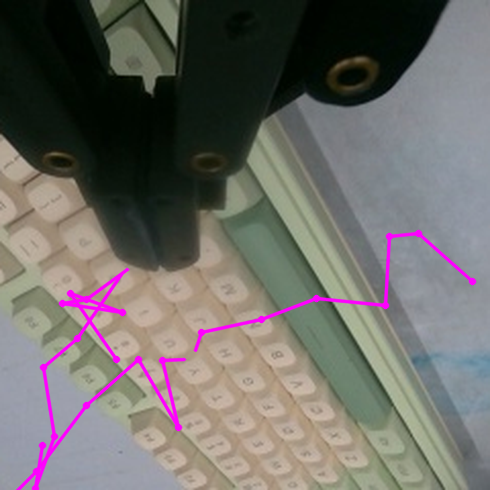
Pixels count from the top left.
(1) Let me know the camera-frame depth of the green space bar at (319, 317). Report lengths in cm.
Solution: Approximately 16.6 centimetres.
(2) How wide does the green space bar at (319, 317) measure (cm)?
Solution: Approximately 1.7 centimetres.
